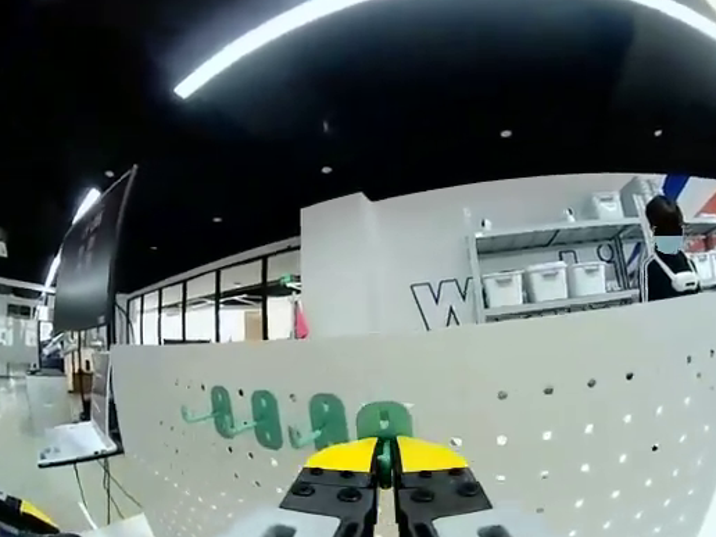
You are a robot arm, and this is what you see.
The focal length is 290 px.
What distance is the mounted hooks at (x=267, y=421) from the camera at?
The mounted hooks at (x=267, y=421) sits about 0.18 m away.
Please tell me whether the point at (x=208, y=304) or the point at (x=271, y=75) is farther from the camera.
The point at (x=208, y=304), it's more distant.
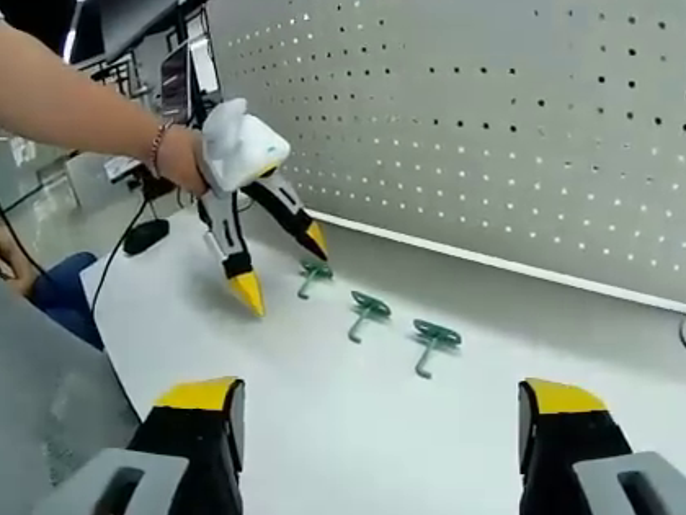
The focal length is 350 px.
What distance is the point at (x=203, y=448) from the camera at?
The point at (x=203, y=448) sits about 0.07 m away.
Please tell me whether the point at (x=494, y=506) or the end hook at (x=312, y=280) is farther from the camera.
The end hook at (x=312, y=280), it's more distant.
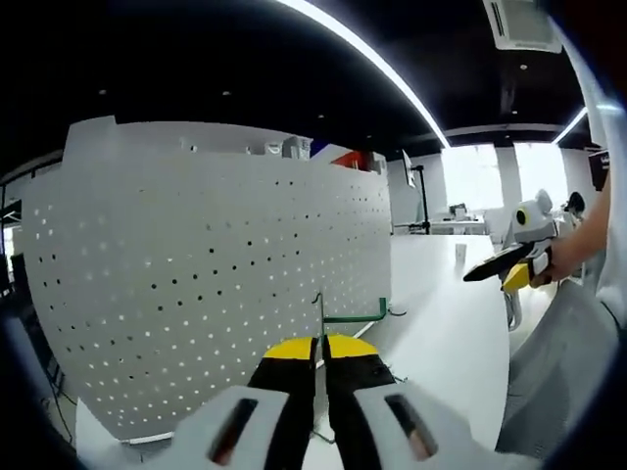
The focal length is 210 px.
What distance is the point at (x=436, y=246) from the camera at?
The point at (x=436, y=246) sits about 1.31 m away.
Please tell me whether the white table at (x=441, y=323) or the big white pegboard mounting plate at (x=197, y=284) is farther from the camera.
The white table, it's more distant.
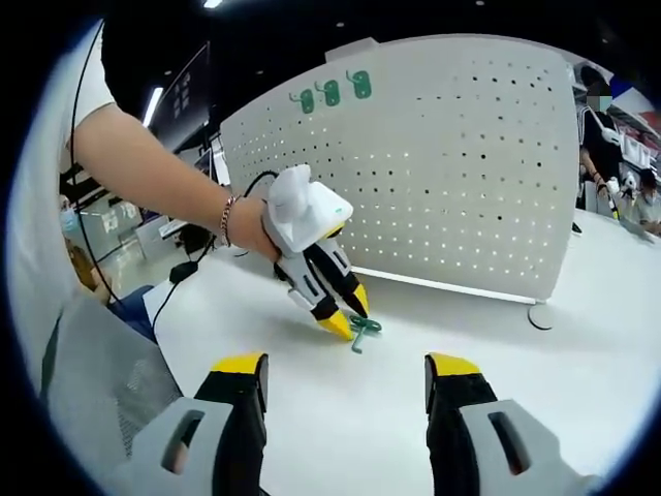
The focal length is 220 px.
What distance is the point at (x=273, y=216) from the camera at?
The point at (x=273, y=216) sits about 0.20 m away.
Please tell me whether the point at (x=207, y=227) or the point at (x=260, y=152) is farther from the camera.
The point at (x=260, y=152), it's more distant.
